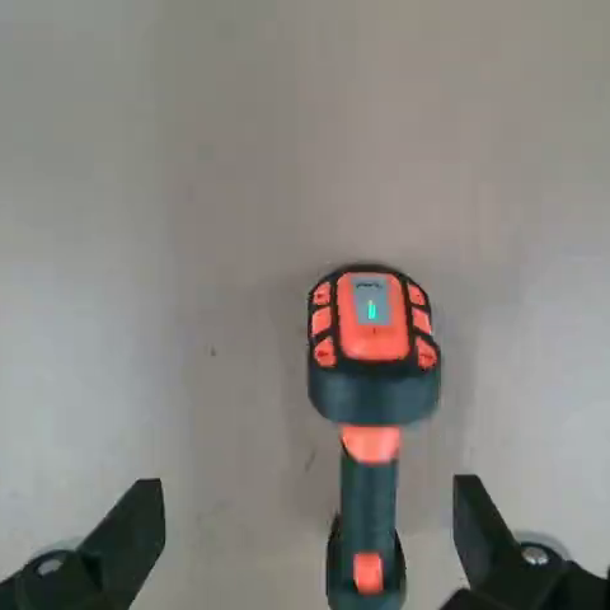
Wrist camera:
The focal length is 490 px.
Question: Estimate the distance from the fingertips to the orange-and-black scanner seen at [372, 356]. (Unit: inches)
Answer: 3.8 inches.

